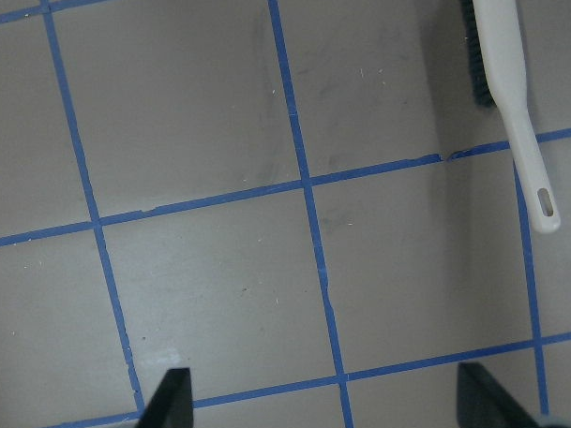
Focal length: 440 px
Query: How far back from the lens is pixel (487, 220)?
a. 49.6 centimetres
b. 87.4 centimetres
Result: a.
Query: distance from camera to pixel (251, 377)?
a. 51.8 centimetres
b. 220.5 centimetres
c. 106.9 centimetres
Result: a.
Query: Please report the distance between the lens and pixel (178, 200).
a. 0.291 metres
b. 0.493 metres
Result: b.
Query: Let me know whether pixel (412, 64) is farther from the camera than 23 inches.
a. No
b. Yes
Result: a.
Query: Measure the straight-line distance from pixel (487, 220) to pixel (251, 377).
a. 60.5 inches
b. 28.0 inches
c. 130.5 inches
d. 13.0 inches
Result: d.
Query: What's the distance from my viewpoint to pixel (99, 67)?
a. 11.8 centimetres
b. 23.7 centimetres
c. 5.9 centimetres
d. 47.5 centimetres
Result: d.
